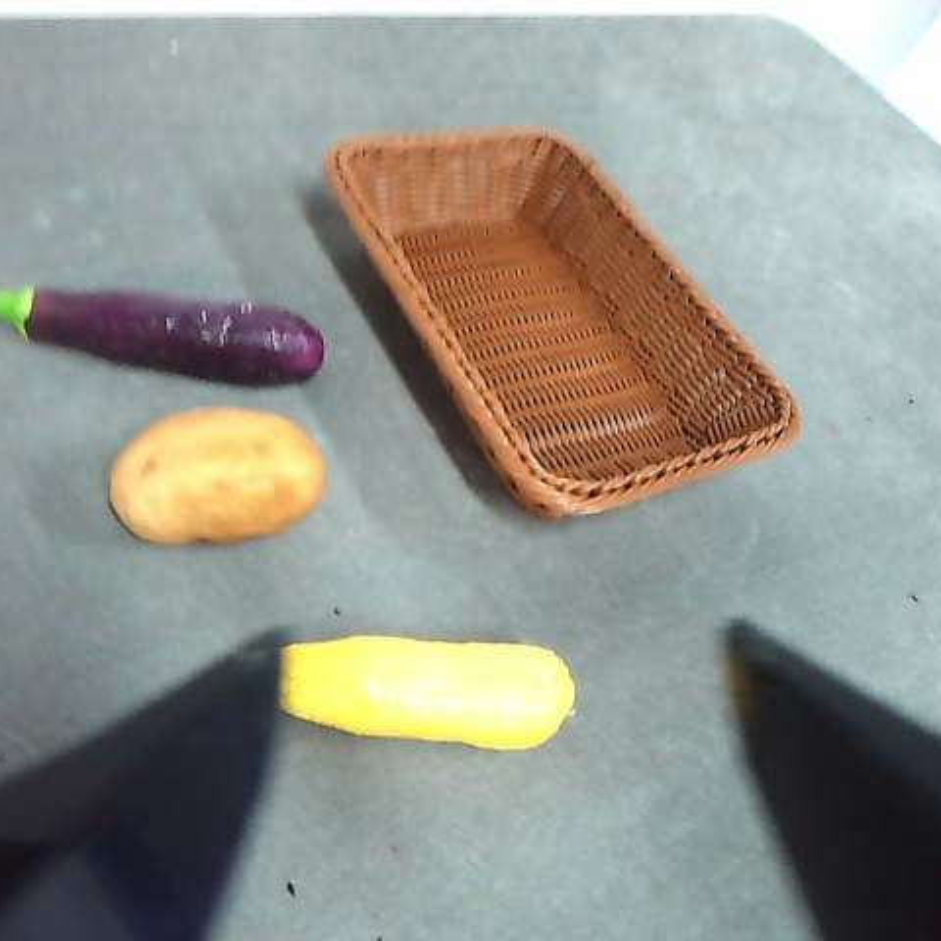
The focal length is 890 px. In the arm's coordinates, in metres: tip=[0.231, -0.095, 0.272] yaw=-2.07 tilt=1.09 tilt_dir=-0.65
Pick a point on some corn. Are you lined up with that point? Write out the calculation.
Corn: at (430, 691)
Where the gripper would land if it went straight down: below the image
Offset right in the image ≈ 0.027 m
Offset up in the image ≈ 0.106 m
Image right, in the arm's axes = (cos(yaw), sin(yaw)) = (cos(-2.07), sin(-2.07)) = (-0.479, -0.878)
Image up, in the arm's axes = (-sin(yaw), cos(yaw)) = (0.878, -0.479)
Move = offset right × image right + offset up × image up = 0.027 × (-0.479, -0.878) + 0.106 × (0.878, -0.479) = (0.080, -0.074) m
Goal = tip + move = (0.231, -0.095) + (0.080, -0.074) = (0.311, -0.169) m
Distance to move = √(0.080² + (-0.074)²) = 0.109 m
Lined up (within 0.02 m)? 0.109 ≥ 0.02, so no
